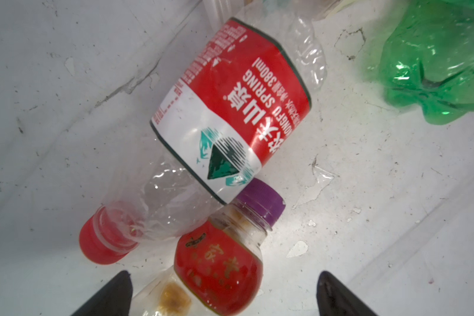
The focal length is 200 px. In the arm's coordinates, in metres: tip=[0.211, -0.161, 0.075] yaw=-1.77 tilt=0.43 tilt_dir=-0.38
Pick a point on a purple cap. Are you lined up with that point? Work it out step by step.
Purple cap: at (258, 195)
Where the gripper would land: (223, 272)
Error right in the image ≈ 0.022 m
Error up in the image ≈ 0.035 m
Image right, in the arm's axes = (cos(yaw), sin(yaw)) = (cos(-1.77), sin(-1.77)) = (-0.198, -0.980)
Image up, in the arm's axes = (-sin(yaw), cos(yaw)) = (0.980, -0.198)
Move = error right * image right + error up * image up = 0.022 * (-0.198, -0.980) + 0.035 * (0.980, -0.198) = (0.030, -0.028) m
Goal = tip + move = (0.211, -0.161) + (0.030, -0.028) = (0.241, -0.189) m
Distance to move = sqrt(0.030^2 + (-0.028)^2) = 0.041 m
Lined up (within 0.02 m)? 0.041 >= 0.02, so no
